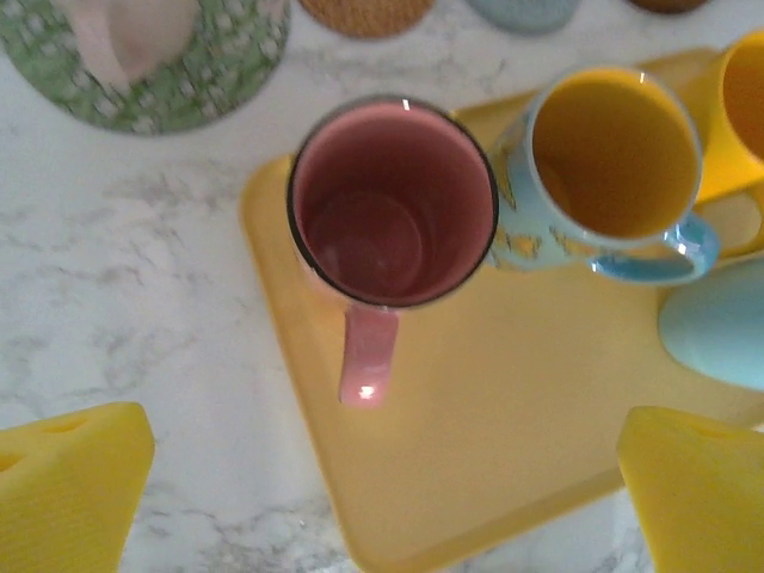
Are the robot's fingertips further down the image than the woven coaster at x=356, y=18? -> yes
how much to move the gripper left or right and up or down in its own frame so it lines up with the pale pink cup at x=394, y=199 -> 0.004 m right, 0.027 m down
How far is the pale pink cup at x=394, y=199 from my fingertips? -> ~0.218 m
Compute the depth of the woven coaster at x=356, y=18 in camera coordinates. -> ~0.317 m
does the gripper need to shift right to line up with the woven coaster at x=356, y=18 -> no
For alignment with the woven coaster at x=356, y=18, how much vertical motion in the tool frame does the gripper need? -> 0.075 m up
